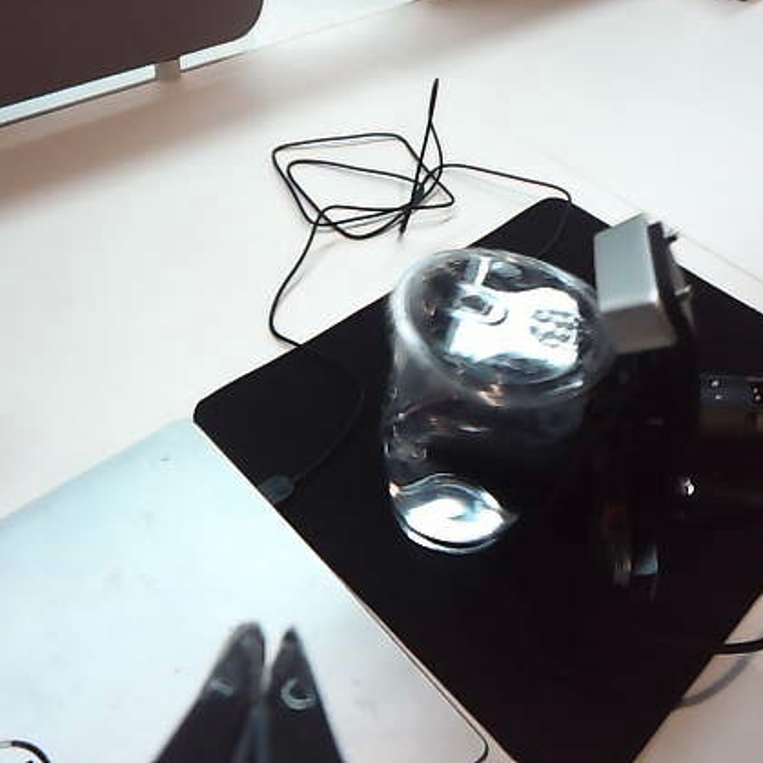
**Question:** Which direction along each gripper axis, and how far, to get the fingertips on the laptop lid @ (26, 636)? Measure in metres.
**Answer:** left: 0.136 metres, down: 0.218 metres, forward: 0.190 metres

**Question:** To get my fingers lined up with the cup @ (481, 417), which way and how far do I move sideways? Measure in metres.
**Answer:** right: 0.062 metres

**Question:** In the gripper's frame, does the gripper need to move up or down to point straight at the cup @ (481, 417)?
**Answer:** down

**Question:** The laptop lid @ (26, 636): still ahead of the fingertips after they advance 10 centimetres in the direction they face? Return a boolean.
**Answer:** true

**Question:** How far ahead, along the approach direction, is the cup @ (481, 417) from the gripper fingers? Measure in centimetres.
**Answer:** 21.9 centimetres

